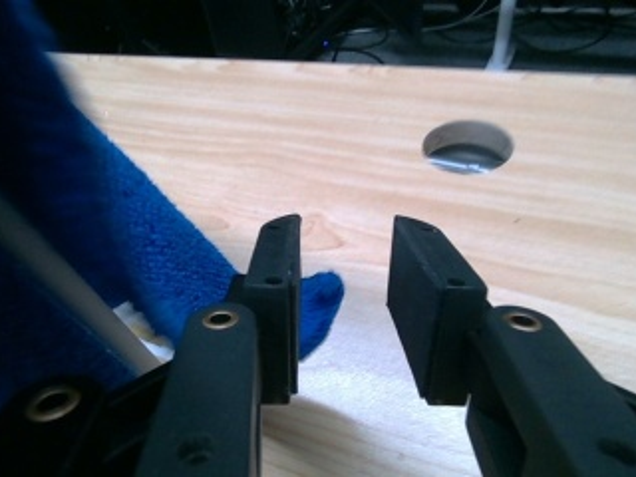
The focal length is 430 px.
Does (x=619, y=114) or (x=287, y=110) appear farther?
(x=287, y=110)

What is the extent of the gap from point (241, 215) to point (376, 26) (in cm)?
174.1

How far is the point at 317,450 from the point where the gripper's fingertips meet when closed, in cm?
8.1

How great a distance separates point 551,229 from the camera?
20.1cm

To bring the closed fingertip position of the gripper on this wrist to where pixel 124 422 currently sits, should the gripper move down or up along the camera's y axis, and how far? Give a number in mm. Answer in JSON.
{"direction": "down", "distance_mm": 18}

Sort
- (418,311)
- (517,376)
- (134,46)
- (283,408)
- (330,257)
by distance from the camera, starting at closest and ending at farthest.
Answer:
1. (517,376)
2. (418,311)
3. (283,408)
4. (330,257)
5. (134,46)

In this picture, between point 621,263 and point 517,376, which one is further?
point 621,263

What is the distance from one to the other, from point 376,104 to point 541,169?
11.5 centimetres

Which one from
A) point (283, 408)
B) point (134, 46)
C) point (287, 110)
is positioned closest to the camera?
point (283, 408)

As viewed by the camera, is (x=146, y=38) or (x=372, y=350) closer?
(x=372, y=350)

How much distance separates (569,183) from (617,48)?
59.34 inches

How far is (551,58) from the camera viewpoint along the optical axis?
1.379 m

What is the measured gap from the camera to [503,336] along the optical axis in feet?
0.224

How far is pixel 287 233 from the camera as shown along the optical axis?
100 mm

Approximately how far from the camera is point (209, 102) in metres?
0.333

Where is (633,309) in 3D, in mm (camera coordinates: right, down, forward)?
(124, 28, 170)

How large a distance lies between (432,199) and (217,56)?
1.278 m

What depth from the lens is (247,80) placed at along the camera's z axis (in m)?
0.346

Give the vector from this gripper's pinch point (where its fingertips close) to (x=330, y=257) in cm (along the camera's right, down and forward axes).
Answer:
(-0.1, 0.1, 10.0)

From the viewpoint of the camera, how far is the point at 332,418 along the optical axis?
0.162 metres

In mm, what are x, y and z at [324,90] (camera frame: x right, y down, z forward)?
(5, -108, 315)

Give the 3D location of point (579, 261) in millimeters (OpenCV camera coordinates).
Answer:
(113, 10, 188)

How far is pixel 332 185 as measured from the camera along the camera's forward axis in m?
0.247

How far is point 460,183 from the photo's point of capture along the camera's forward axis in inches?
9.07

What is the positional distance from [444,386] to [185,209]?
0.671ft

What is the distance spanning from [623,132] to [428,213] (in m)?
0.119

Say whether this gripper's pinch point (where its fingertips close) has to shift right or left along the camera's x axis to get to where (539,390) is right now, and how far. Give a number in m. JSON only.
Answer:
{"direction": "right", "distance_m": 0.022}
